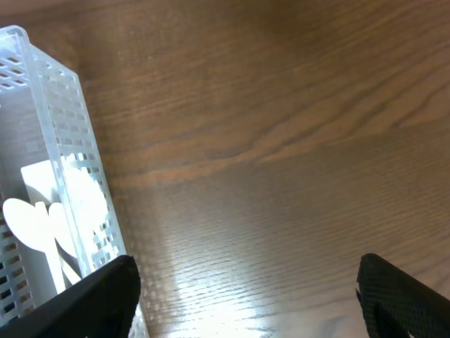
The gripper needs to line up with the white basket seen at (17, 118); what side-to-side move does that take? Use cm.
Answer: 23.9 left
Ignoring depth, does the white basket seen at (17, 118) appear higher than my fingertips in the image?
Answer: yes
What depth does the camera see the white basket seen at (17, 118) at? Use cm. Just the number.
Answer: 31.8
